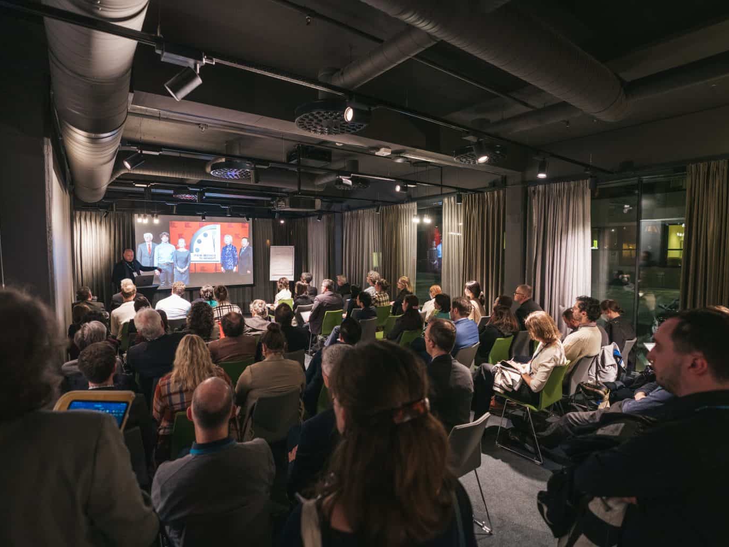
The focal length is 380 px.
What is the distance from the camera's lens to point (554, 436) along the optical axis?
2.10 metres

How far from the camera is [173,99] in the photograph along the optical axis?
340cm

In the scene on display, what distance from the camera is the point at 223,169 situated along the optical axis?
17.6 feet

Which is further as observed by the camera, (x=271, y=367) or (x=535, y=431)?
(x=535, y=431)

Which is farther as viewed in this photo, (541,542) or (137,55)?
(137,55)

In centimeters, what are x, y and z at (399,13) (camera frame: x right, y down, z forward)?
(17, -130, 193)

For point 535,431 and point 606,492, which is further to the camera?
point 535,431

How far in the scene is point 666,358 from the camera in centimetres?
135

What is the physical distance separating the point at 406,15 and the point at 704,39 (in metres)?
3.01

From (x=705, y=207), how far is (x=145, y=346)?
20.7 ft

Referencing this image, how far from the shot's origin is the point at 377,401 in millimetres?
814

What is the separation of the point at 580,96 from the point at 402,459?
10.8ft

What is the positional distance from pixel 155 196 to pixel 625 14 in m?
9.68

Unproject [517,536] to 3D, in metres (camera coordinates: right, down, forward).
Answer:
(0.93, 1.61, 2.40)

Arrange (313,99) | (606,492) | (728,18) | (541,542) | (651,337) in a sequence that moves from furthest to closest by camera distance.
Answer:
(651,337)
(313,99)
(728,18)
(541,542)
(606,492)

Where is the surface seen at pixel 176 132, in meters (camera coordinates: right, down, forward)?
(-2.81, -2.10, 5.61)

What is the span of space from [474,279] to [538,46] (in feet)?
17.7

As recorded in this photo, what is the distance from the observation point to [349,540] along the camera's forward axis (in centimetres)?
77

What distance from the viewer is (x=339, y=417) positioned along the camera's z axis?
0.91 meters

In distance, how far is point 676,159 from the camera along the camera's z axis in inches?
200

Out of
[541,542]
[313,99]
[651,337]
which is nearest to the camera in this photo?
[541,542]

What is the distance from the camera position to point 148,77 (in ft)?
10.4

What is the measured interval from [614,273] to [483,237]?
7.15 feet
